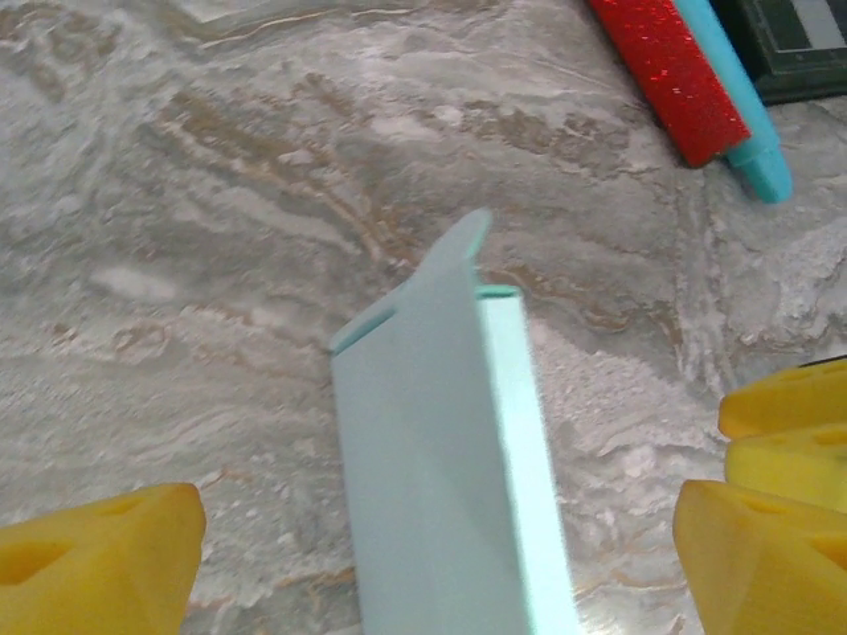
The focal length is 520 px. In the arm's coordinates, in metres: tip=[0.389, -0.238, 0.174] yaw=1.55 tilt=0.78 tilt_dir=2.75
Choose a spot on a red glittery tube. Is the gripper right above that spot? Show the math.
Red glittery tube: at (651, 36)
Spot straight below the gripper: (319, 483)
Offset right in the image ≈ 0.189 m
Offset up in the image ≈ 0.274 m
Image right, in the arm's axes = (cos(yaw), sin(yaw)) = (cos(1.55), sin(1.55)) = (0.021, 1.000)
Image up, in the arm's axes = (-sin(yaw), cos(yaw)) = (-1.000, 0.021)
Move = offset right × image right + offset up × image up = 0.189 × (0.021, 1.000) + 0.274 × (-1.000, 0.021) = (-0.270, 0.195) m
Target = tip + move = (0.389, -0.238) + (-0.270, 0.195) = (0.119, -0.043) m
Length of the move = √((-0.270)² + 0.195²) = 0.333 m
Lined up (within 0.02 m)? 0.333 ≥ 0.02, so no
